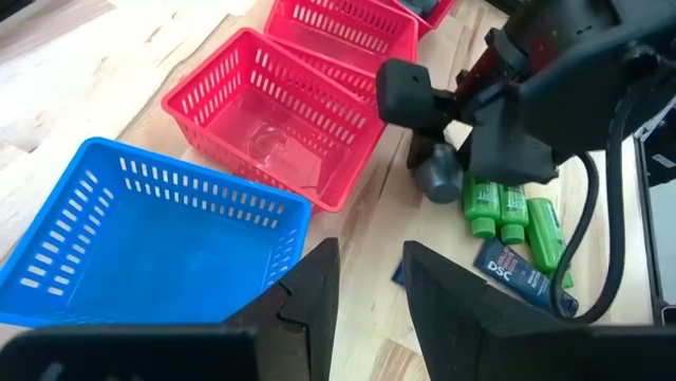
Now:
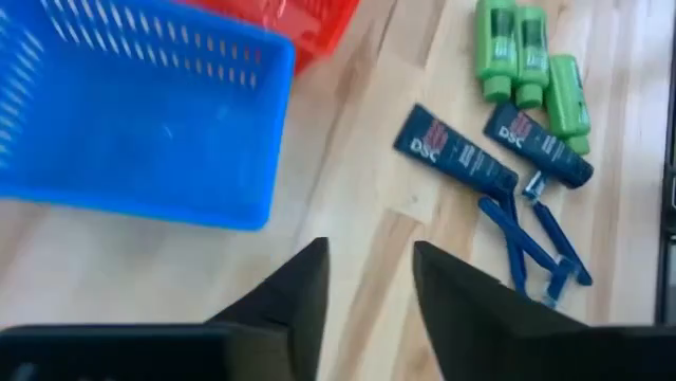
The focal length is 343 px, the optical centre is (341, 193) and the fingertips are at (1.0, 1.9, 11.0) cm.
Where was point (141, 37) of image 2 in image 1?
[189, 192]
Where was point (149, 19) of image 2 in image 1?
[199, 182]
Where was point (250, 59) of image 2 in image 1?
[274, 210]
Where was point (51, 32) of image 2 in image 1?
[122, 185]
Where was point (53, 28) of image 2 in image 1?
[124, 183]
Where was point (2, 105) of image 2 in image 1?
[79, 236]
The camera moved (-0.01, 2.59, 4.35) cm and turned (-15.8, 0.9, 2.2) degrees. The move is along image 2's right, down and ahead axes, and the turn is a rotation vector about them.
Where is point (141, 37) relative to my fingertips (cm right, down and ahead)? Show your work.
Match in image 1: (189, 192)
Lens distortion: small
With the camera's turn undone = (189, 192) rotated by (15.8, -0.9, -2.2) degrees = (175, 101)
Disparity in y = 101 − 37 = 64 px
Pixels from centre = 101 − 193 = -92 px
Depth = (focal length × move down − pixels from centre × move ahead) ÷ disparity = (343 × 2.59 − (-92) × 4.35) ÷ 64 = (888.37 − (-400.2)) ÷ 64 = 1288.57 ÷ 64 = 20.1 cm
Right of the camera ≈ -11.8 cm
Down from the camera ≈ -9.3 cm
From the fingertips = (right, down, depth) − fingertips = (-11.8, -9.3, 20.1) − (1.0, 1.9, 11.0) = (-12.8, -11.2, 9.1) cm
Is that point where the fingertips would close? no
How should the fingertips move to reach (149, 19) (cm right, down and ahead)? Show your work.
Match in image 1: (199, 182)
Lens distortion: small
With the camera's turn undone = (199, 182) rotated by (15.8, -0.9, -2.2) degrees = (184, 90)
Disparity in y = 90 − 19 = 71 px
Pixels from centre = 90 − 193 = -103 px
Depth = (focal length × move down − pixels from centre × move ahead) ÷ disparity = (343 × 2.59 − (-103) × 4.35) ÷ 71 = (888.37 − (-448.05)) ÷ 71 = 1336.42 ÷ 71 = 18.8 cm
Right of the camera ≈ -10.6 cm
Down from the camera ≈ -9.6 cm
From the fingertips = (right, down, depth) − fingertips = (-10.6, -9.6, 18.8) − (1.0, 1.9, 11.0) = (-11.6, -11.5, 7.8) cm
Is that point where the fingertips would close? no
